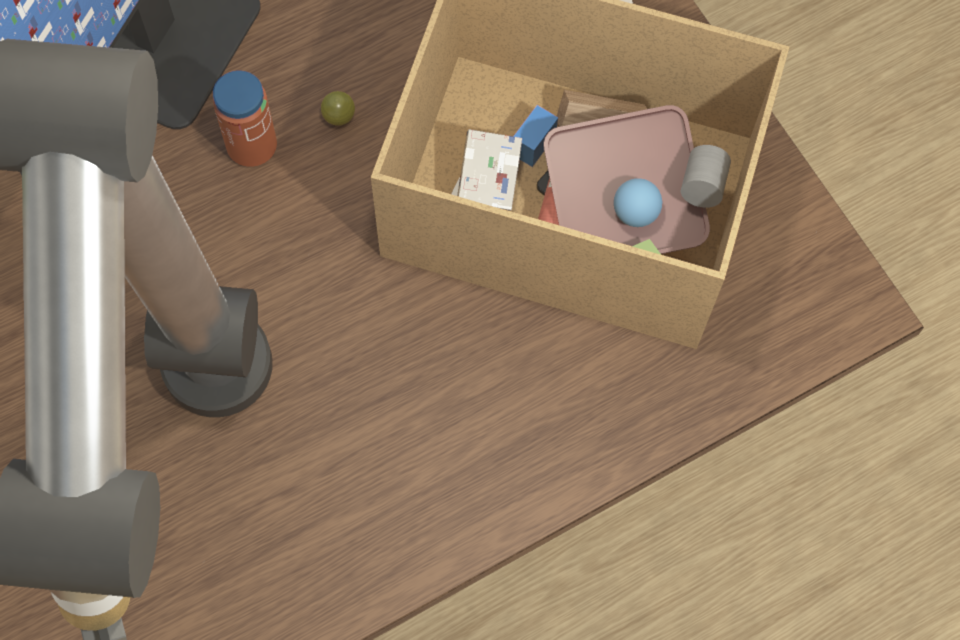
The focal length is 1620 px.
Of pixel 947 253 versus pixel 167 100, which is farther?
pixel 947 253

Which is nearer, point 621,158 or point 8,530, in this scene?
point 8,530

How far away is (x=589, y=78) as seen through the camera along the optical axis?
202.5 centimetres

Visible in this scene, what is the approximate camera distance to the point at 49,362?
120.8 cm

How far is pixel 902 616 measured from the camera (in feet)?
9.014

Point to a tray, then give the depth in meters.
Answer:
[617, 160], 1.917 meters

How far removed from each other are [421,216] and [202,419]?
358 mm

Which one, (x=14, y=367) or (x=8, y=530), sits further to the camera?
(x=14, y=367)

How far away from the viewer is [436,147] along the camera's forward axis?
2.030m

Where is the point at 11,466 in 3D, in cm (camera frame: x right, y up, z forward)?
(-35.9, -11.2, 124.0)

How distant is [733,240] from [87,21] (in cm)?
76.5

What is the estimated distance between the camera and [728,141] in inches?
80.21

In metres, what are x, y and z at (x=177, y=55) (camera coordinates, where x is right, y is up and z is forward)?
(-0.386, 0.338, 2.065)

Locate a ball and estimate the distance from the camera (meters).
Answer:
(637,202), 1.856 meters

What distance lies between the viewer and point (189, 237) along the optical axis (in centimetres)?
151.4

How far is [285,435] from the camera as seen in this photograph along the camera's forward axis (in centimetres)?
189.7

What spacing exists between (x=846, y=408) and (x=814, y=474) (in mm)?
138

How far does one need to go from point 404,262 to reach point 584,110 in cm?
28.8

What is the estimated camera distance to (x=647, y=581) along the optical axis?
9.070ft
